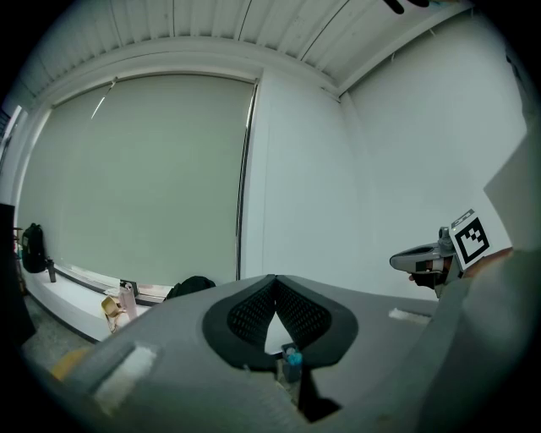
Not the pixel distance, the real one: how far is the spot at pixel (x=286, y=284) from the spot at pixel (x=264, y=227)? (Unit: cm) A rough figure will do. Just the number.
63
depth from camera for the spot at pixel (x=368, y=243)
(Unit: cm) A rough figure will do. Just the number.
96
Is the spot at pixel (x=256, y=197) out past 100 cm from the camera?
Nope
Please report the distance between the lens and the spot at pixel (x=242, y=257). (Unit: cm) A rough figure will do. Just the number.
79
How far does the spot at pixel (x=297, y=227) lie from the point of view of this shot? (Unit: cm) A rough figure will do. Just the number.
80
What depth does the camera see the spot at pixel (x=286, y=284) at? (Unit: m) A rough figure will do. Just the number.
0.09
